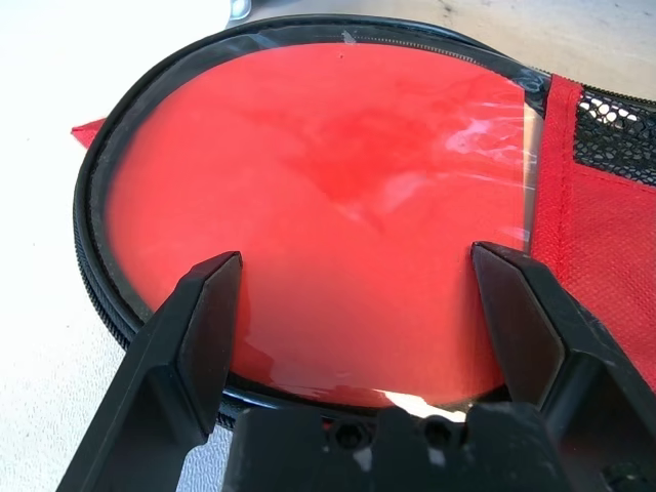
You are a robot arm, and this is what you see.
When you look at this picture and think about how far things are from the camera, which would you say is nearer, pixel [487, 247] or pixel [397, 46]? pixel [487, 247]
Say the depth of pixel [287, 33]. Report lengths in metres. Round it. 0.19 m
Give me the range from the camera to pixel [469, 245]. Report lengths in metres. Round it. 0.13 m
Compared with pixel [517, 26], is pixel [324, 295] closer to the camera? yep
